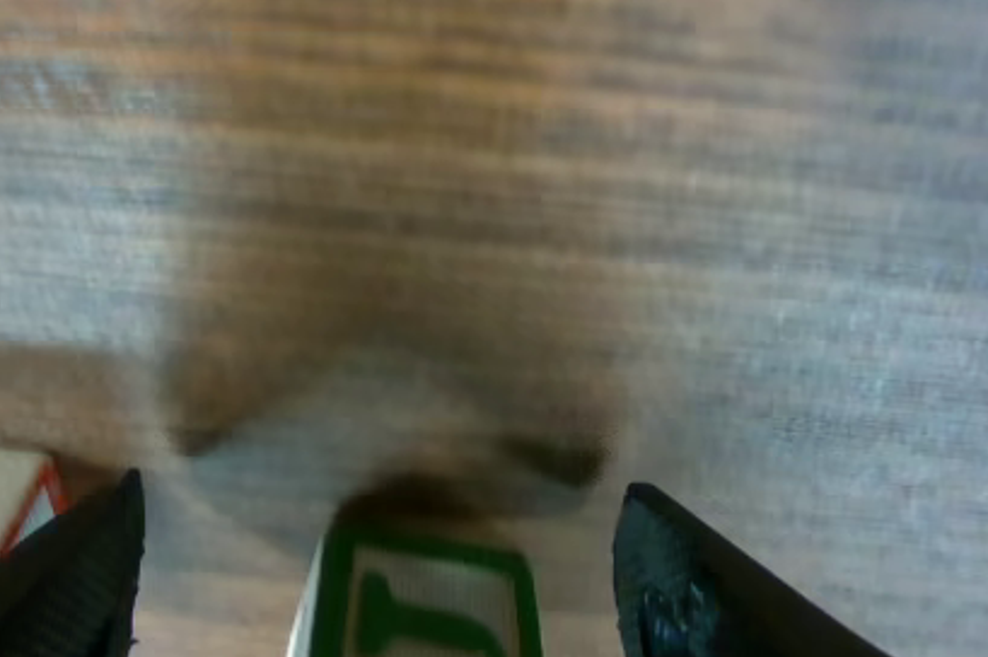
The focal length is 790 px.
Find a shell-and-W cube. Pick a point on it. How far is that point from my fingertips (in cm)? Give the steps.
Where the fingertips would meet: at (377, 520), depth ≈ 9.5 cm
Shell-and-W cube: at (421, 605), depth ≈ 9.9 cm
Ahead = object depth − fingertip depth = 9.9 − 9.5 = 0.4 cm
Right of the fingertips ≈ 0.6 cm
Down from the fingertips ≈ 1.2 cm
Total distance = √(ahead² + right² + down²) = √(0.4² + 0.6² + 1.2²) = 1.4 cm
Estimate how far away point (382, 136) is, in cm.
7.6
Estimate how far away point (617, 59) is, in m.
0.07
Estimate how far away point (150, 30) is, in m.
0.07
